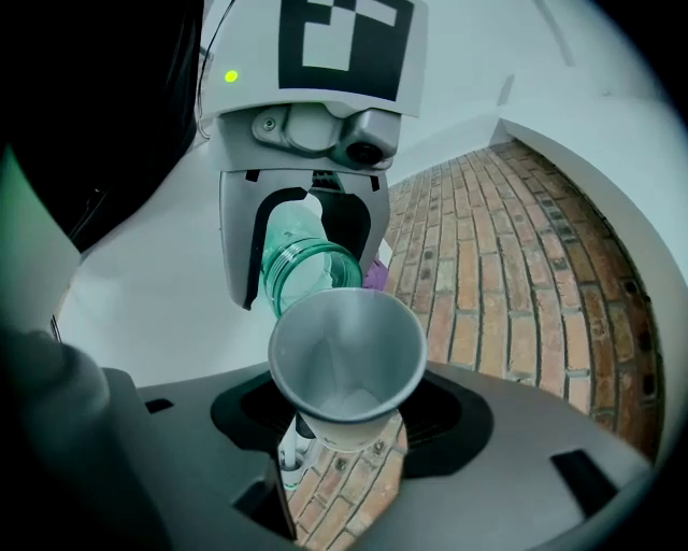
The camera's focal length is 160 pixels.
Prompt: Report the depth value at pixel (426, 327). Answer in m.
Response: 0.357

Prompt: What's the distance to pixel (352, 302) from the camera position in m?
Response: 0.109

Prompt: Find how much deeper pixel (426, 217) is than pixel (203, 240) in this image. Answer in m.
Response: 0.400

Prompt: From this vantage point, how far off is pixel (427, 207) in m?
Response: 0.660

Prompt: What's the z-distance of pixel (460, 212) from the camera in m?
Response: 0.504

